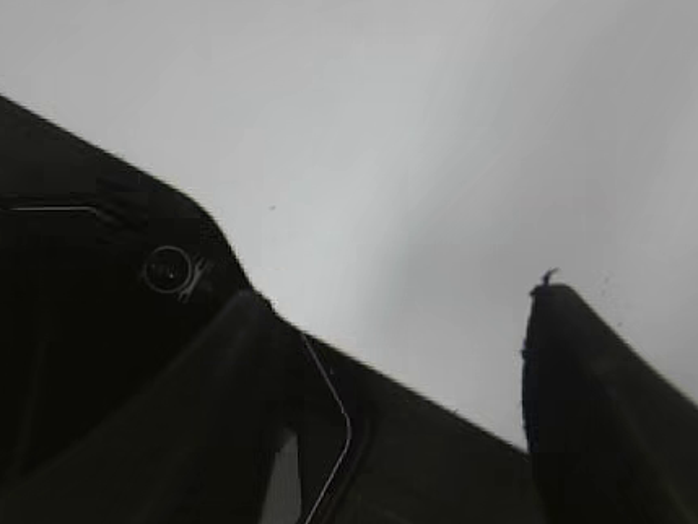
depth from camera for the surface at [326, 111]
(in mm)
Roughly 328 mm
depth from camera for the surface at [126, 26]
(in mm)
Roughly 337 mm
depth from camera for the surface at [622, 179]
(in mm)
Roughly 313 mm
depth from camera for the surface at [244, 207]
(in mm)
Roughly 335 mm
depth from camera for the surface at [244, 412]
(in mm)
Roughly 100 mm
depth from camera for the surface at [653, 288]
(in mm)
Roughly 314 mm
